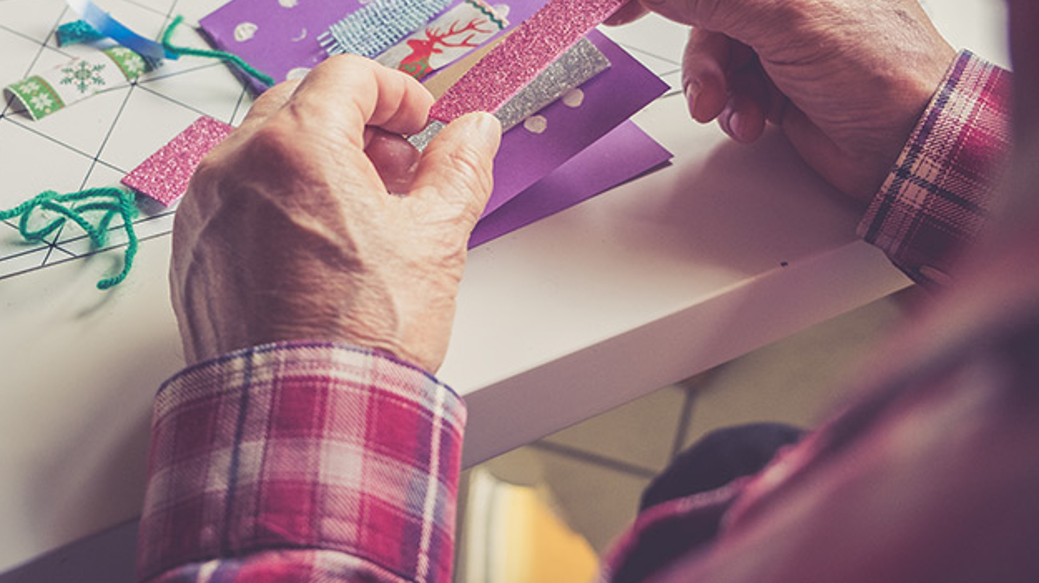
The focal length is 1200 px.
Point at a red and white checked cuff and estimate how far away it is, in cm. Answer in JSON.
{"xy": [945, 173], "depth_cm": 40.9}
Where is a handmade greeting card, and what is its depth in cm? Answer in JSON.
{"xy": [431, 30], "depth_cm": 48.6}
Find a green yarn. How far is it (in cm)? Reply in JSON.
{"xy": [78, 218], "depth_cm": 41.8}
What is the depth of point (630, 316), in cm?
40.5
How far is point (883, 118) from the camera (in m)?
0.417
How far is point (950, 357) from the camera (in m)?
0.215
